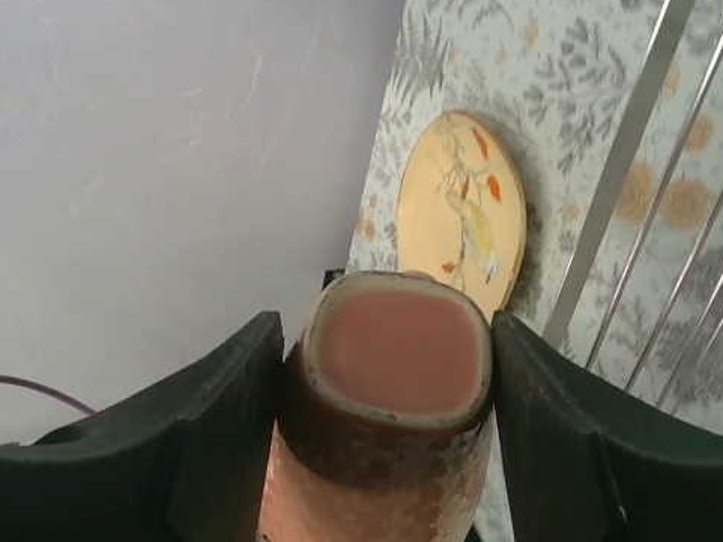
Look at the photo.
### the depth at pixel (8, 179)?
639 mm

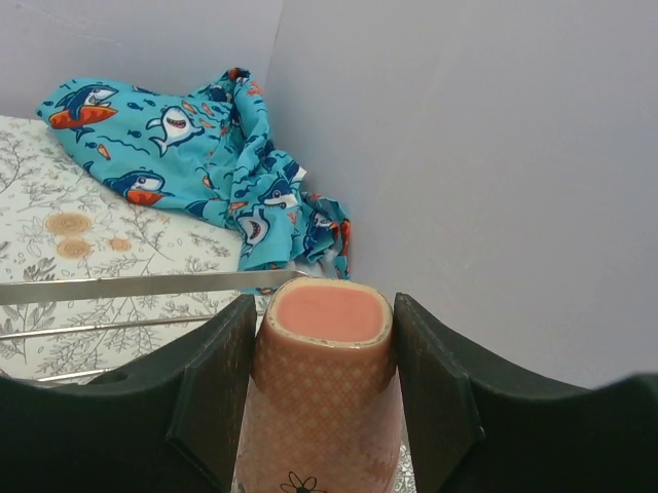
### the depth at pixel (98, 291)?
222 mm

